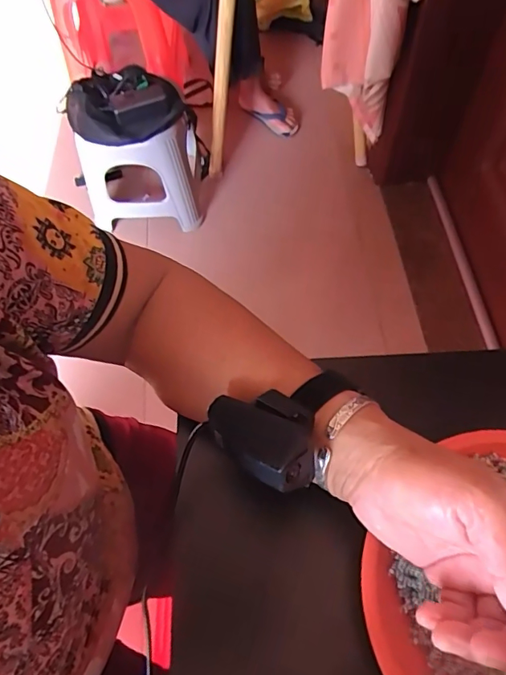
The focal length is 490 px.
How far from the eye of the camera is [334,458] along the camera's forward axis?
279mm

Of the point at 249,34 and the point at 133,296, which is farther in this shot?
the point at 249,34

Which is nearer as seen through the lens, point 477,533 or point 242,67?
point 477,533

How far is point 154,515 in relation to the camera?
1.946 feet

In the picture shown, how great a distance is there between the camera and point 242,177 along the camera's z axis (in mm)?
1583

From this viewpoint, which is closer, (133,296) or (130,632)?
(133,296)

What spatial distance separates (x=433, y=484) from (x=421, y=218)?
131.9 cm

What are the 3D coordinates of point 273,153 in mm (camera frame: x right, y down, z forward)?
(65, -587, 1559)

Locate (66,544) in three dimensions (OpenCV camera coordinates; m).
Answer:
(-0.129, 0.143, 0.338)

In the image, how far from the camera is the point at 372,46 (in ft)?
3.548

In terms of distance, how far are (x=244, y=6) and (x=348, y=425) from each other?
1442 mm

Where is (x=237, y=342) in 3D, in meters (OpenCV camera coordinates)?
(-0.010, 0.003, 0.323)

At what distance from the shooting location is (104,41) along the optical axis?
1.590m

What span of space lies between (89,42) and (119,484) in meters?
1.616

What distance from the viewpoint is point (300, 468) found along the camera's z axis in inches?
9.96

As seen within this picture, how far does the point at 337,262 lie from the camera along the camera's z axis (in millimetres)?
1404

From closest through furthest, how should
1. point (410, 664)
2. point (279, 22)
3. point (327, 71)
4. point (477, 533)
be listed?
1. point (477, 533)
2. point (410, 664)
3. point (327, 71)
4. point (279, 22)

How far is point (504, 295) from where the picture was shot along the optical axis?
1157 millimetres

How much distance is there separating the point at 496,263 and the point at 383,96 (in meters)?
0.518

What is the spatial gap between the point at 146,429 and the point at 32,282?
0.333 metres

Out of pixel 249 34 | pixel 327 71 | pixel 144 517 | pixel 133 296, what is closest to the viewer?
pixel 133 296

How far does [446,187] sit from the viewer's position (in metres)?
1.367

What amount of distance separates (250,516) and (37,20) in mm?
1447
